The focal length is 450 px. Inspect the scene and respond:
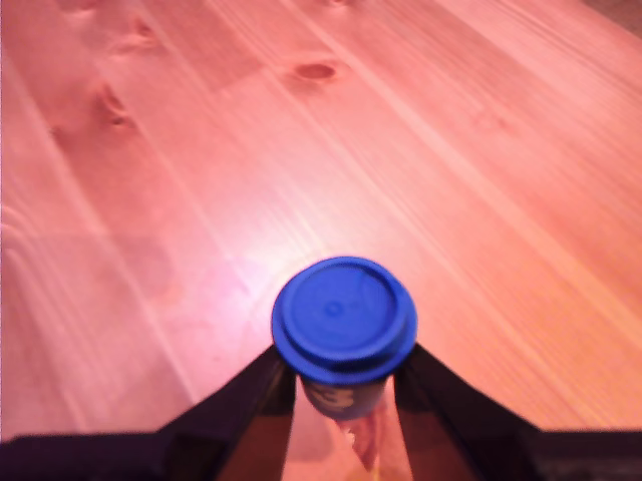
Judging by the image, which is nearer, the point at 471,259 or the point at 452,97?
the point at 471,259

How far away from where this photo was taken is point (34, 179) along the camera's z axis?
10.48 inches

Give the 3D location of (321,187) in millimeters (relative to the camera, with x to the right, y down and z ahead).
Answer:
(-1, -33, 260)

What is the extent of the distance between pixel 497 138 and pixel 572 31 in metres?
0.122

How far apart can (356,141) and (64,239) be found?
0.174 meters

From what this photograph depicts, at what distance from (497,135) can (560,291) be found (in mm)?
104

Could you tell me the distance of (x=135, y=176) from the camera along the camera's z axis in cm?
26.6

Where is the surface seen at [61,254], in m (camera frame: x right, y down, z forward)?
(-0.139, 0.005, 0.241)

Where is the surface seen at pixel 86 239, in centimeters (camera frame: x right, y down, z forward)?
(-12.8, -0.2, 24.5)

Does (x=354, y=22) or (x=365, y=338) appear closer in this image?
(x=365, y=338)

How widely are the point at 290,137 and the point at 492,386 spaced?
7.01 inches

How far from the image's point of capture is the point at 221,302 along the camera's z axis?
0.226 meters

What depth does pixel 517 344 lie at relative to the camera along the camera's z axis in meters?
0.213

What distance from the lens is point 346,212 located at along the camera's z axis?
0.251 m

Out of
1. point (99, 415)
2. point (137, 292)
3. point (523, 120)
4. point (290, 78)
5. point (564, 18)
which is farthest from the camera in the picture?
point (564, 18)

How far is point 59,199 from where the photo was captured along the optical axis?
25.9 centimetres

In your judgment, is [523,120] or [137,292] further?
[523,120]

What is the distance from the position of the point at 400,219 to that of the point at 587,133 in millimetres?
132

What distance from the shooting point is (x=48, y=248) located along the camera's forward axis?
9.58 inches

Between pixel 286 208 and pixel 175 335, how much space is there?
0.088m

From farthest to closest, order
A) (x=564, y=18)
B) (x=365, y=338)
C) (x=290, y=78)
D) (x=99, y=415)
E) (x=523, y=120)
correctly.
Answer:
(x=564, y=18) > (x=290, y=78) > (x=523, y=120) > (x=99, y=415) > (x=365, y=338)

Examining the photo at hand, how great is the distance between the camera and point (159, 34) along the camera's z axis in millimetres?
330

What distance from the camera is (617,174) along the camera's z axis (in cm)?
26.0
